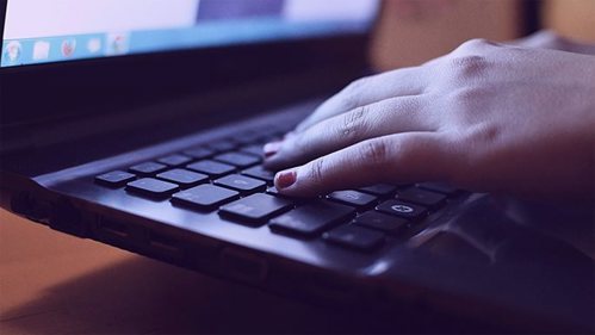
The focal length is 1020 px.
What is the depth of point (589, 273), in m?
0.31
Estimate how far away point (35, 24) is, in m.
0.39
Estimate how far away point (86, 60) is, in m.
0.42
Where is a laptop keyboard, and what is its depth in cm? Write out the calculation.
Location: (260, 199)
Edge pixels: (95, 178), (446, 203)
Span in the image = √((446 − 95)² + (203 − 178)²) = 352 px
True span ≈ 12.3 cm
Distance from the camera = focal length × true span / span in the image = 1020 × 12.3 / 352 = 35.6 cm
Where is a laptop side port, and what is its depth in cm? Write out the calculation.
Location: (243, 266)
Edge pixels: (221, 256), (267, 274)
Span in the image = √((267 − 221)² + (274 − 256)²) = 49 px
True span ≈ 1.5 cm
Distance from the camera = focal length × true span / span in the image = 1020 × 1.5 / 49 = 31.2 cm
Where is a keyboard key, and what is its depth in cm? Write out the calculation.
Location: (311, 218)
Edge pixels: (270, 227), (353, 210)
Span in the image = √((353 − 270)² + (227 − 210)²) = 85 px
True span ≈ 2.8 cm
Distance from the camera = focal length × true span / span in the image = 1020 × 2.8 / 85 = 33.6 cm
